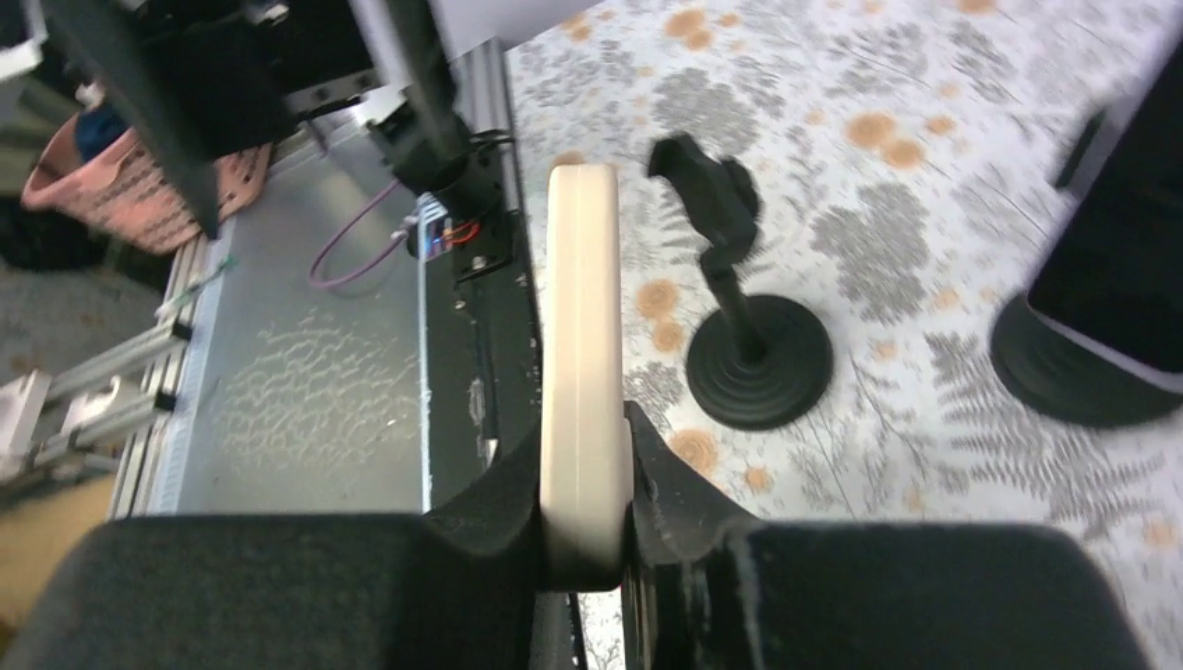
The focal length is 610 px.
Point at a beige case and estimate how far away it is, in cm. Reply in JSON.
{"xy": [585, 492], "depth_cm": 8.1}
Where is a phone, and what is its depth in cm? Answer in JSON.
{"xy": [1106, 285], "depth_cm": 24.3}
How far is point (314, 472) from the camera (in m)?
0.61
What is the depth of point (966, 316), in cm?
42.7
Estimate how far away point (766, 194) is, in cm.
54.0
